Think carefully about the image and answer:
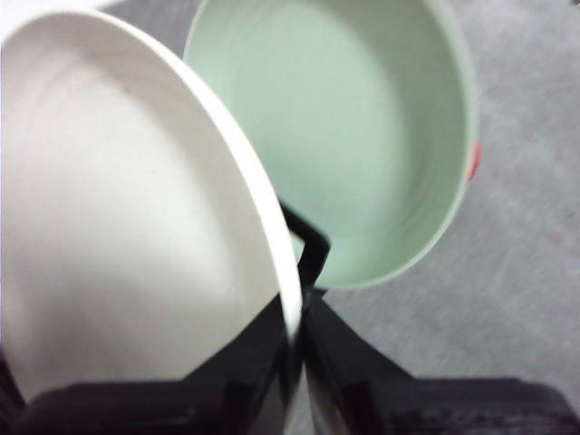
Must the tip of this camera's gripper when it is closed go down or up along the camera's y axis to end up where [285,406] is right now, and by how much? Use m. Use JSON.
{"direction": "down", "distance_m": 0.023}

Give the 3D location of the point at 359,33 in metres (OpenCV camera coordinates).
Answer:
(0.034, -0.100, 0.222)

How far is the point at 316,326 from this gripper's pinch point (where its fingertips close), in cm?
3.1

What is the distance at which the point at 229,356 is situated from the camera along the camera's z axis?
87 mm

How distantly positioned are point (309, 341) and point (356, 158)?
0.544 ft

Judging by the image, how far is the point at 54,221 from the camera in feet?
0.620

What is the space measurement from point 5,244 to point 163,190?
0.104 meters

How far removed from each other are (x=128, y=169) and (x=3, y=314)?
11.6 cm

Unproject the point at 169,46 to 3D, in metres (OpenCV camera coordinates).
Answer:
(-0.140, -0.190, 0.458)

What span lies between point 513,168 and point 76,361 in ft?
1.291

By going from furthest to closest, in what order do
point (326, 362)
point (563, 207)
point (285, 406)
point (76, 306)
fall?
point (563, 207) > point (76, 306) > point (285, 406) > point (326, 362)

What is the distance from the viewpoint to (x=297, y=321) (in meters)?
0.109

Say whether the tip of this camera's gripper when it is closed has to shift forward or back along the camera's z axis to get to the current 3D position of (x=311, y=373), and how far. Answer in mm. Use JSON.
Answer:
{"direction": "back", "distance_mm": 28}

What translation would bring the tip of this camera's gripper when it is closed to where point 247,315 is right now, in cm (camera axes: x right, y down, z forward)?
(-1.7, 0.7, 1.2)

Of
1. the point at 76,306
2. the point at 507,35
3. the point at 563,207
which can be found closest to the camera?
the point at 76,306

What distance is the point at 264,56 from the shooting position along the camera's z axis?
0.266m

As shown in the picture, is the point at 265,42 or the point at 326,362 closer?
the point at 326,362

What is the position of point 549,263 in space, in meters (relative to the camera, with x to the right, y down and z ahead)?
(0.209, 0.037, 0.342)

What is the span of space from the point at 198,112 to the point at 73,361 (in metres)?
0.142

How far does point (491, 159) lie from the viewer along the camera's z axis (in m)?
0.405

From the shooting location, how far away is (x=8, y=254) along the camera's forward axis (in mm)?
203

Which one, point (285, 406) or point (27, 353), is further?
point (27, 353)

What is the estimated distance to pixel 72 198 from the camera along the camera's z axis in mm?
181

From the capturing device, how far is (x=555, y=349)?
299mm

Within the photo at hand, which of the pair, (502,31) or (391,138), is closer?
(391,138)

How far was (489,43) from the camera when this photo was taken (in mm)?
526

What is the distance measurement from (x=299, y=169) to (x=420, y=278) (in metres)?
0.129
